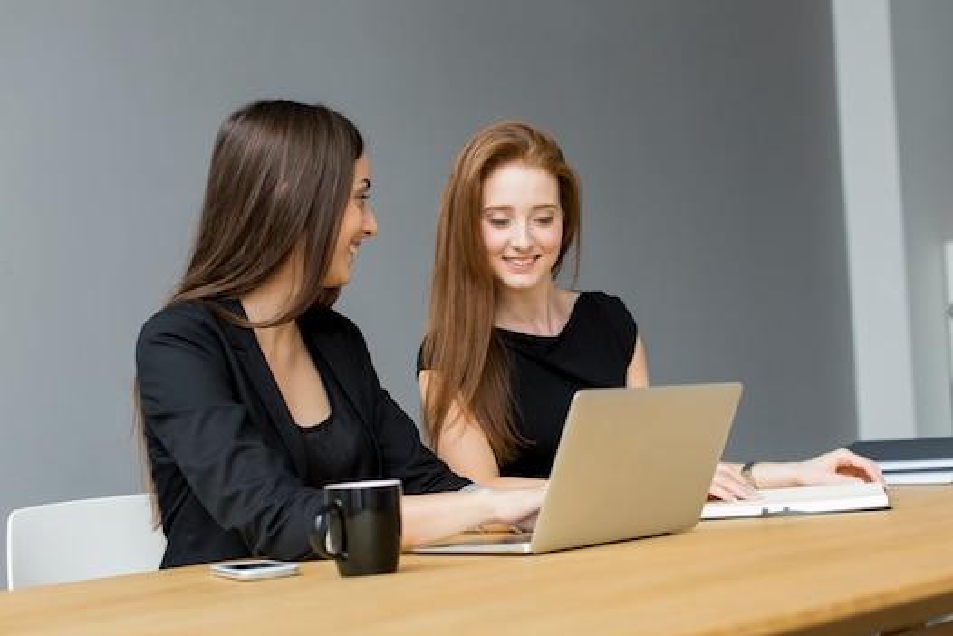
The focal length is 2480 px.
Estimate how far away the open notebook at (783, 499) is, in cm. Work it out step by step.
Opposite edges: (703, 508), (888, 495)
Real size across the view ≈ 28.6 cm
Size in the image = √((888 - 703)² + (508 - 495)²) = 185 px
Depth = focal length × real size / size in the image = 2480 × 28.6 / 185 = 383.4 cm
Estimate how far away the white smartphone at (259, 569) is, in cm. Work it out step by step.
Opposite edges: (209, 569), (300, 569)
Real size across the view ≈ 12.3 cm
Size in the image = 300 - 209 = 91 px
Depth = focal length × real size / size in the image = 2480 × 12.3 / 91 = 335.2 cm
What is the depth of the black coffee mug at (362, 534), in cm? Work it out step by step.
Opposite edges: (356, 481), (356, 576)
Real size across the view ≈ 12.6 cm
Size in the image = 576 - 481 = 95 px
Depth = focal length × real size / size in the image = 2480 × 12.6 / 95 = 328.9 cm
